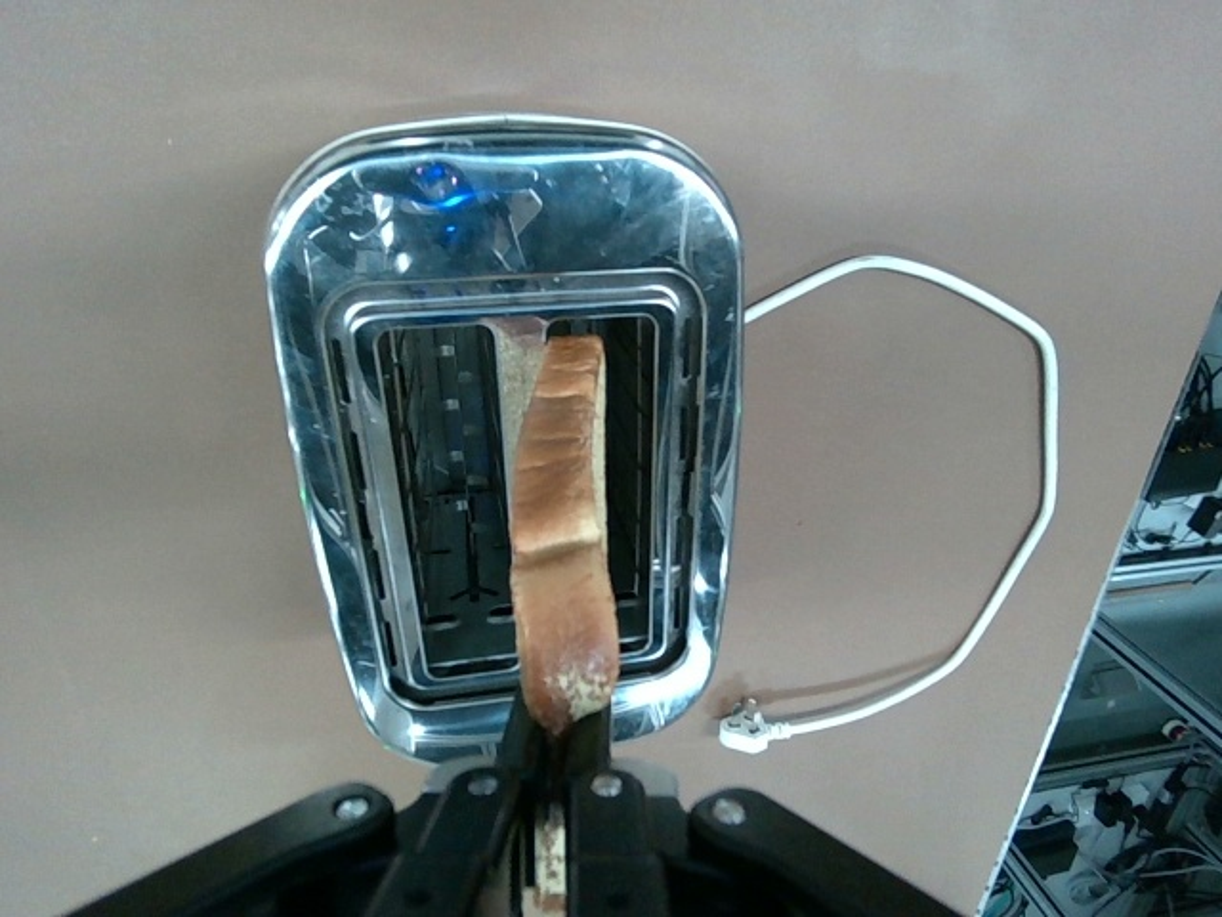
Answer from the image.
In camera depth, does carrying the bread at 558,505 to the toaster at 440,247 take it farther from the lens or closer to the lens?
farther
Toward the bread at 558,505, does the toaster at 440,247 need to move up or down in the image?
down
Would the bread at 558,505 be too wide to fit between fingers spread 4 centimetres apart?
Nope.
